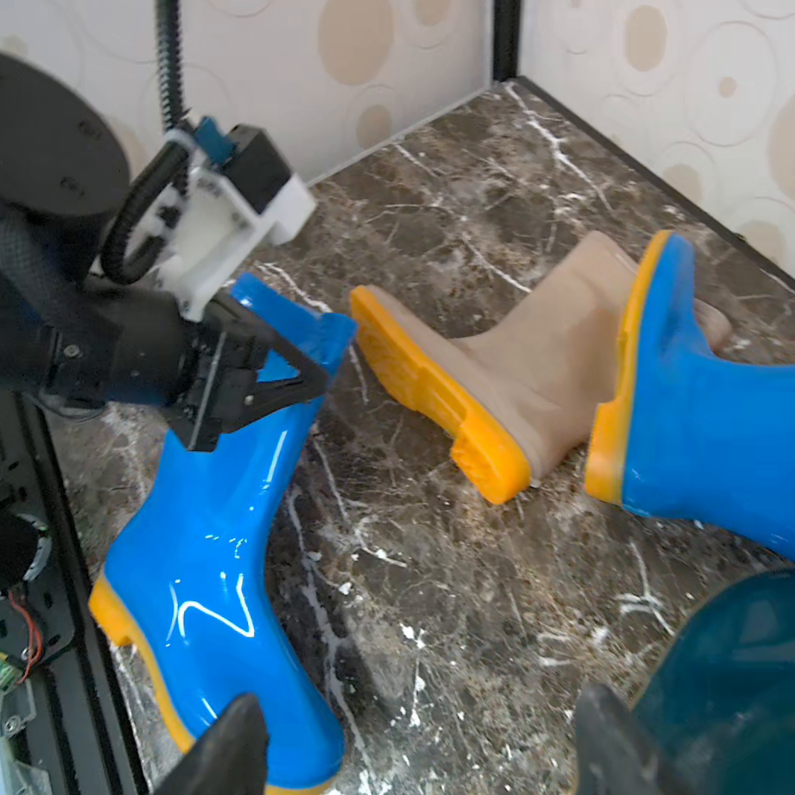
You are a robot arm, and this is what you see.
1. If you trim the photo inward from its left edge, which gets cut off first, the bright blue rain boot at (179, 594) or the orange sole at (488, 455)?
The bright blue rain boot
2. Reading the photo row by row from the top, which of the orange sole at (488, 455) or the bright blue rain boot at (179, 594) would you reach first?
The orange sole
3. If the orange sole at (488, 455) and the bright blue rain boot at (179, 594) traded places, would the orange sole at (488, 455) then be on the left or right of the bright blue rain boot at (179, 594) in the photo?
Left
